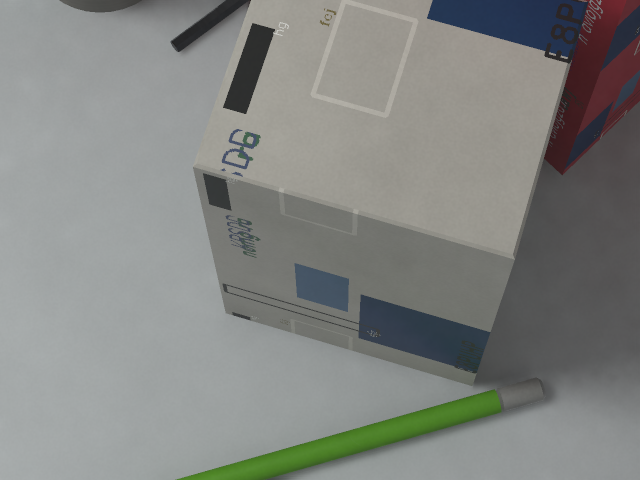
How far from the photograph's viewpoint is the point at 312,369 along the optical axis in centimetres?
52.8

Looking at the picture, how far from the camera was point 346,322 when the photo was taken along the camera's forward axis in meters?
0.500

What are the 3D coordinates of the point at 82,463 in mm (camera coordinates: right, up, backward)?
(-71, -67, -520)

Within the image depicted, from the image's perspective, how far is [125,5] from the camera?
0.563 meters

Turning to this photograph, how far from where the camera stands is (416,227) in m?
0.403

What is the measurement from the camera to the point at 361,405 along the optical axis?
52.5 centimetres

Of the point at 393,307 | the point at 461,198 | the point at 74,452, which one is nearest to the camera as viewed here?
the point at 461,198

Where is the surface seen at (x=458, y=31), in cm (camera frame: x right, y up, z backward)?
(3.3, 5.0, -41.8)

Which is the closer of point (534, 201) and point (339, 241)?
point (339, 241)

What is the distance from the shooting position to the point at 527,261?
1.766ft

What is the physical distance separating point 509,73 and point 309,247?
69mm

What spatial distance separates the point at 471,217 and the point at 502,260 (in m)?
0.012

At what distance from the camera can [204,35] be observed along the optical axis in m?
0.562

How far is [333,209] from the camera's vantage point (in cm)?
40.7

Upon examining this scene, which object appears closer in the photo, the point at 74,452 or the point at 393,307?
the point at 393,307

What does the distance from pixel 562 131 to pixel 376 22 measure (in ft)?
0.387

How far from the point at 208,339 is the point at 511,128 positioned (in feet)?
0.510

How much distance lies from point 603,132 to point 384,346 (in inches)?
3.98

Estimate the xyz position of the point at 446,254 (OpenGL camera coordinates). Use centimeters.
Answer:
(3.0, -0.3, -41.3)

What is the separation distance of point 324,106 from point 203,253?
138mm

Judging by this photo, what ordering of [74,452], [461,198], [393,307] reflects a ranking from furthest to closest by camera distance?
[74,452]
[393,307]
[461,198]

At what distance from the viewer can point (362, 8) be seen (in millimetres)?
420
